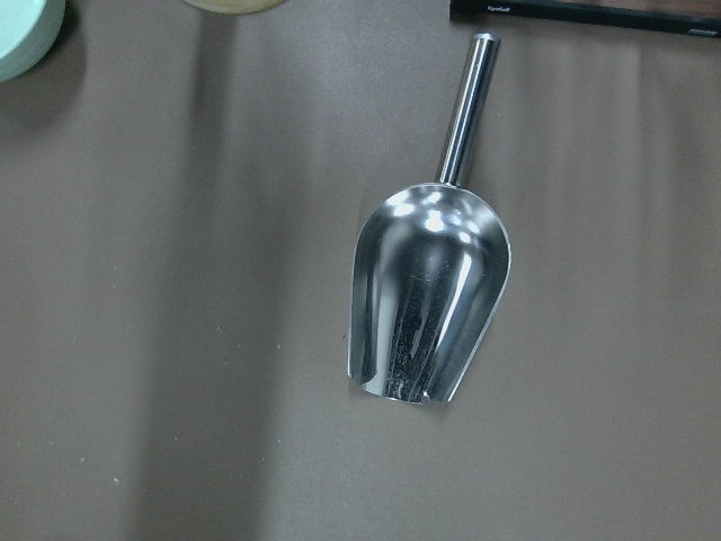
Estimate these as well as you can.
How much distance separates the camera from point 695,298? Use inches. Close to 14.3 inches.
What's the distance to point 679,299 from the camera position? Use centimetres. 36.4 centimetres.
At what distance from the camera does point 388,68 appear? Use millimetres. 370 millimetres.
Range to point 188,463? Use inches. I'd estimate 13.9 inches.
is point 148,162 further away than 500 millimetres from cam no
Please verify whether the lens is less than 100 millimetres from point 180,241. no
